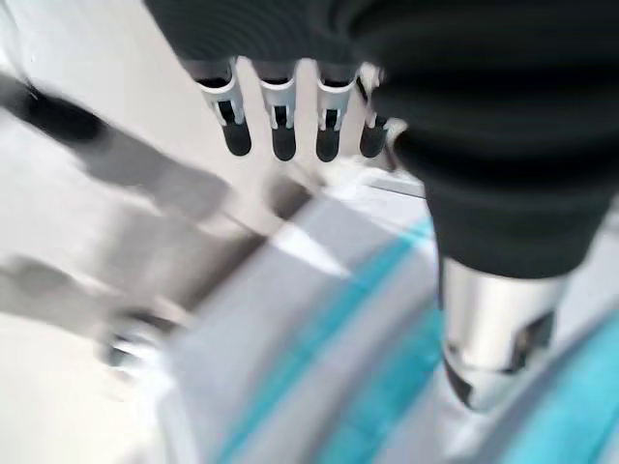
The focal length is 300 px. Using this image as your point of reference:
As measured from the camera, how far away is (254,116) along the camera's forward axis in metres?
0.606

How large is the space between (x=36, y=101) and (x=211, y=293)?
40.8 centimetres

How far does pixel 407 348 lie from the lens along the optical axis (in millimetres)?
303

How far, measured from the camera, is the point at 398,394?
0.274m

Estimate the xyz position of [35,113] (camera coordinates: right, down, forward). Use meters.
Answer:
(-0.403, -0.214, 0.452)

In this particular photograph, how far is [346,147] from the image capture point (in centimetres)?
72.6

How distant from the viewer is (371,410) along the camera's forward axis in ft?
0.909

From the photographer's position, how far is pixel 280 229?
2.206 ft

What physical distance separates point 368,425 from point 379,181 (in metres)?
0.479

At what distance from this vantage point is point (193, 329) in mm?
574

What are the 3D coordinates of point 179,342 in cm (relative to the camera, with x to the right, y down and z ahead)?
(-23.6, 16.2, 56.5)

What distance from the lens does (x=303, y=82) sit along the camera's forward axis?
642 millimetres

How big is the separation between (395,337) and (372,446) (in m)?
0.106

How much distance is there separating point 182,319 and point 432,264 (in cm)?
48.3

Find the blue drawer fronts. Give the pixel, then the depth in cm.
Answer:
[387, 377], 29.2 cm
